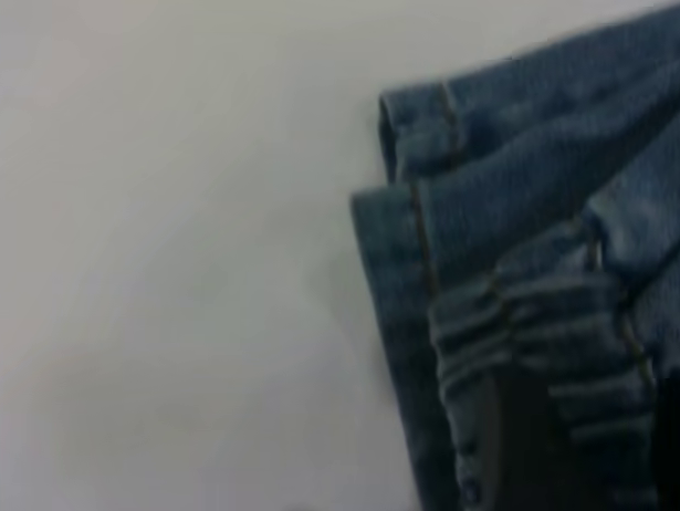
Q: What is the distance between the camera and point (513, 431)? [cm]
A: 9.8 cm
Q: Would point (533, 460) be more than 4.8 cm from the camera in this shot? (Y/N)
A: Y
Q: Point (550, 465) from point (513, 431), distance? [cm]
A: 0.9 cm
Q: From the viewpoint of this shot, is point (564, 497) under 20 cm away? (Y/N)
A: Y
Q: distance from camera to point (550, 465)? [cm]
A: 9.0 cm
